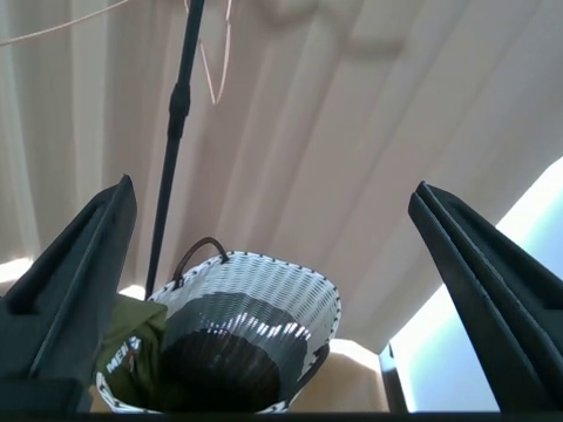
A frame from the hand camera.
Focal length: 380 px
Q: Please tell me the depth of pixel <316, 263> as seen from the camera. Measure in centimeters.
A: 112.5
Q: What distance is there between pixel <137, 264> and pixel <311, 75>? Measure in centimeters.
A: 72.1
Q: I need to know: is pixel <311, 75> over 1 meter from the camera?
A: no
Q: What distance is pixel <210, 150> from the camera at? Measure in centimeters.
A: 86.2
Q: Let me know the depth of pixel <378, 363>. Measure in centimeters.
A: 126.4
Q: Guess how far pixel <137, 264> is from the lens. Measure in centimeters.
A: 109.0
